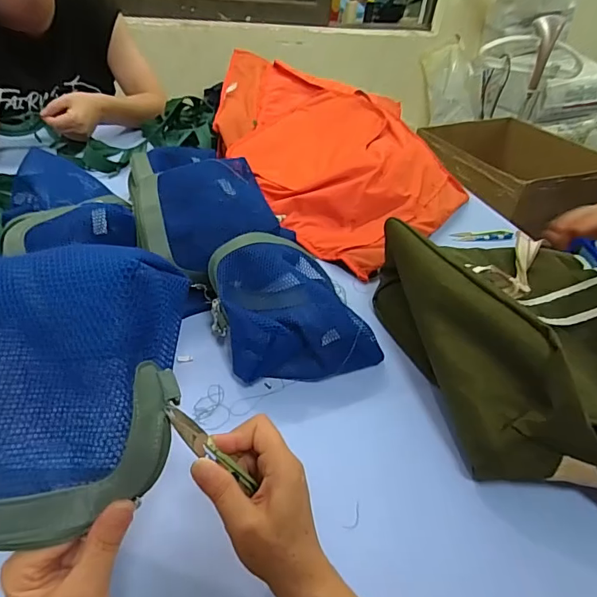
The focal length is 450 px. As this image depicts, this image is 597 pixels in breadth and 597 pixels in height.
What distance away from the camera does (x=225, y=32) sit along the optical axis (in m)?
1.988

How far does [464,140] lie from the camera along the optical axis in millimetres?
2088

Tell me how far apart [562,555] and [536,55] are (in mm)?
2124

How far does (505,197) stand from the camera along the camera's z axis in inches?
57.36

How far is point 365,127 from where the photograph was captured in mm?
931

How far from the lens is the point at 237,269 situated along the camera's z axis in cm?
52.8

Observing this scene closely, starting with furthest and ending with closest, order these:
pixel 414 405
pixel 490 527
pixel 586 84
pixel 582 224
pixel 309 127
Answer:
pixel 586 84, pixel 309 127, pixel 582 224, pixel 414 405, pixel 490 527

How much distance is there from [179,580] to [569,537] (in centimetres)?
36.0

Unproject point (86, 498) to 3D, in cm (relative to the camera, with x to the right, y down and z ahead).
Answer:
(-12.4, 11.7, 25.4)

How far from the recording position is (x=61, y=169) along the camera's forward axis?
2.287ft

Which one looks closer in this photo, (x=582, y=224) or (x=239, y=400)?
(x=239, y=400)

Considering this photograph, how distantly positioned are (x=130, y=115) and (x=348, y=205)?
0.583 meters

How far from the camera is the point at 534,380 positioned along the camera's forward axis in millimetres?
403

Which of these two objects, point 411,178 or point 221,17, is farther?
point 221,17

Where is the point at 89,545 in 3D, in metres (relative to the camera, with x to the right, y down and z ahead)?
(-0.121, 0.142, 0.249)

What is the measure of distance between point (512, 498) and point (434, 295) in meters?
0.216

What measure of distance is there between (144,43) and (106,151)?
4.262 ft

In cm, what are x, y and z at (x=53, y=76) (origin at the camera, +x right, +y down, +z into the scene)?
(-60.8, -54.8, 111.0)

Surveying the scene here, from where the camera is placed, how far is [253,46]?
79.79 inches

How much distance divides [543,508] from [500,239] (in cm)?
53.7

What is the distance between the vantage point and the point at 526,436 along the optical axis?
1.322ft

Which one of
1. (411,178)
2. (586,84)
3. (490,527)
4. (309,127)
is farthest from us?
(586,84)

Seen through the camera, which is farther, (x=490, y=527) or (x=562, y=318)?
(x=562, y=318)
